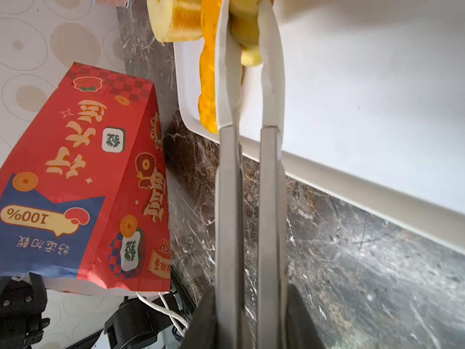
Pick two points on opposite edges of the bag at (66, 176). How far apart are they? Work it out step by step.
Real span ≈ 29.3 cm
Opposite edges: (57, 276), (78, 63)
Apparent span = sqrt((78 - 57)^2 + (276 - 63)^2) = 214 px
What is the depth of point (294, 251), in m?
0.22
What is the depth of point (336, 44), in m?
0.15
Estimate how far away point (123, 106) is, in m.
0.38
